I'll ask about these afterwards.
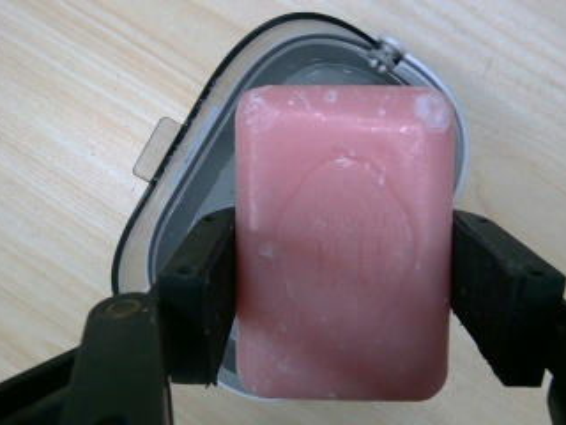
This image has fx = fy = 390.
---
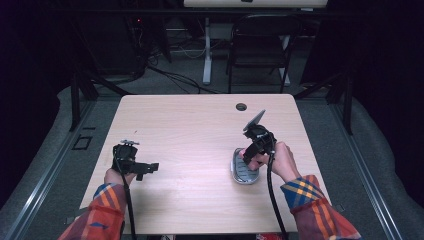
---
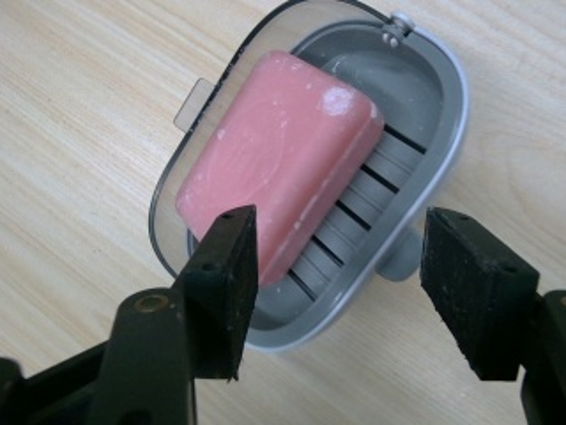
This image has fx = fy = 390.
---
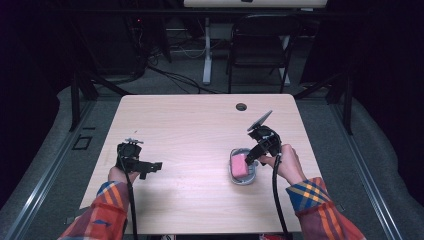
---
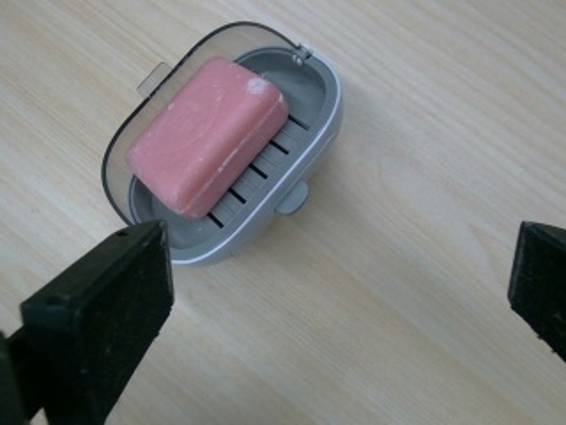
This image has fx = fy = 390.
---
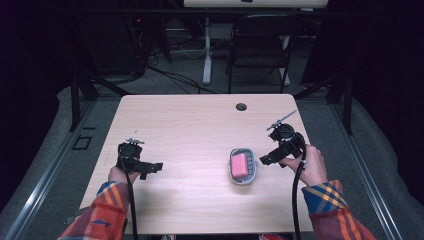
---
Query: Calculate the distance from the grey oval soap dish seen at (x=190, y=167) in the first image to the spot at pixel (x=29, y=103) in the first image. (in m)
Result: 0.107
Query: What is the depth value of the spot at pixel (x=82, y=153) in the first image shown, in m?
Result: 0.195
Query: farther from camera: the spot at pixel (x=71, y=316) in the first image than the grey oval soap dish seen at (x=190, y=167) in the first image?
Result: Yes
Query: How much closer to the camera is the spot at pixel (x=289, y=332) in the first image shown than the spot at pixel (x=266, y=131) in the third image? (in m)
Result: 0.059
